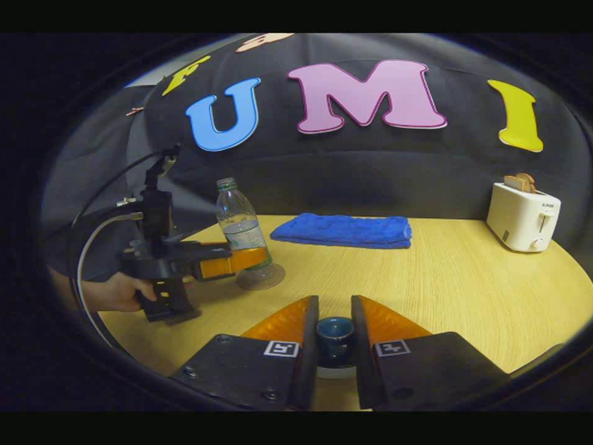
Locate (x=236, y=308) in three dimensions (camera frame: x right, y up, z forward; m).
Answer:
(-0.111, -0.160, 0.272)

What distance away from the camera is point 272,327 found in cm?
9.1

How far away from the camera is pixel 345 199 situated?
1.767ft

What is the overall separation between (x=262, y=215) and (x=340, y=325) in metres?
0.663

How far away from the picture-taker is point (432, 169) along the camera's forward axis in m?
0.368

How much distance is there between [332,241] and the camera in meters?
0.436

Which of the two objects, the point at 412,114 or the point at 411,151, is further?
the point at 411,151

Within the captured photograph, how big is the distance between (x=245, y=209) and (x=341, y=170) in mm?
309

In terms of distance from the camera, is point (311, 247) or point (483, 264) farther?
point (311, 247)

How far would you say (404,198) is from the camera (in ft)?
1.504

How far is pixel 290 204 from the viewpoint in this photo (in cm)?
63.2

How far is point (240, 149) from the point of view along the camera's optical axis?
549 millimetres

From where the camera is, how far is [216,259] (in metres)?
0.234

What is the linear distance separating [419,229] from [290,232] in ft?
1.145

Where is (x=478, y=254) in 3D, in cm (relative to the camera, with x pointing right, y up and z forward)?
(39.3, -7.0, 25.1)

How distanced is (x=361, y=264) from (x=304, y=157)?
0.355m

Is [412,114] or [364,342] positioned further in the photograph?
[412,114]

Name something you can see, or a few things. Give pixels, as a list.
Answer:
- teacup lid (333, 334)
